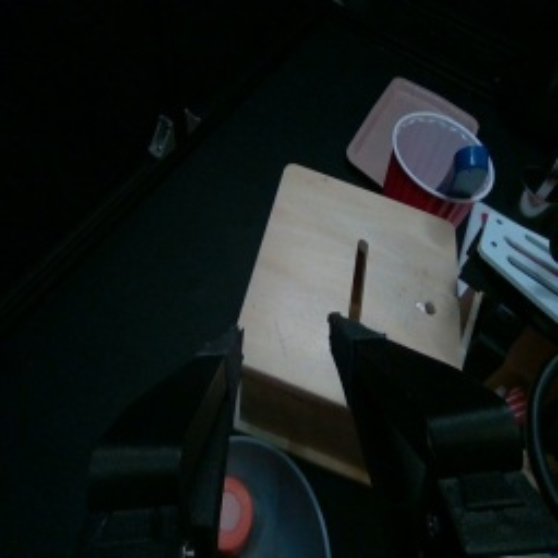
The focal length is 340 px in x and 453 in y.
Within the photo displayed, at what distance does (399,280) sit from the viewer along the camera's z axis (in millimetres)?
232

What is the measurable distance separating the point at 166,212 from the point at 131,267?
0.194 feet

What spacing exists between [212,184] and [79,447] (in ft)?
0.753

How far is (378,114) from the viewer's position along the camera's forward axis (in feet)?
1.537

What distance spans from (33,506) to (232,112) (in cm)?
36.3

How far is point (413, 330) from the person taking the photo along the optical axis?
0.215 m

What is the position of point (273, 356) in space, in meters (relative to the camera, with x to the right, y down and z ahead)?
(-0.004, 0.032, 0.198)

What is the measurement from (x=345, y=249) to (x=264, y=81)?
12.34 inches

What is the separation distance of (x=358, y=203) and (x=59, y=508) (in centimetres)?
26.9

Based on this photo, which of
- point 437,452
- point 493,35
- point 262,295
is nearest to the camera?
point 437,452

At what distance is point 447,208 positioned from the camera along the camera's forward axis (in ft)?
0.931

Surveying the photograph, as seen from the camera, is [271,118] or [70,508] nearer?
[70,508]

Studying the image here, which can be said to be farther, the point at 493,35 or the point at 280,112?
the point at 493,35

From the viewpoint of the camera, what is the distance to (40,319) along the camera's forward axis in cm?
29.2

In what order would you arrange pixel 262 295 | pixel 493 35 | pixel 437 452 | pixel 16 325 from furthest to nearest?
pixel 493 35
pixel 16 325
pixel 262 295
pixel 437 452

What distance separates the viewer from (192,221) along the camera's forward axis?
35.6cm

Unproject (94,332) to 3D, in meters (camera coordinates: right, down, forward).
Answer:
(-0.159, 0.033, 0.292)

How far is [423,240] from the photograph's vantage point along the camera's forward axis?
0.250 meters

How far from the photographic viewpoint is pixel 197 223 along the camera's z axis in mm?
355

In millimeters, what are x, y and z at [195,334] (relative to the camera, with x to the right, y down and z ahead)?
(-75, 35, 302)

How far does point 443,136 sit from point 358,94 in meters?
0.192

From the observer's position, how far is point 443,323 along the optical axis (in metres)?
0.220

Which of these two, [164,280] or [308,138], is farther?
[308,138]
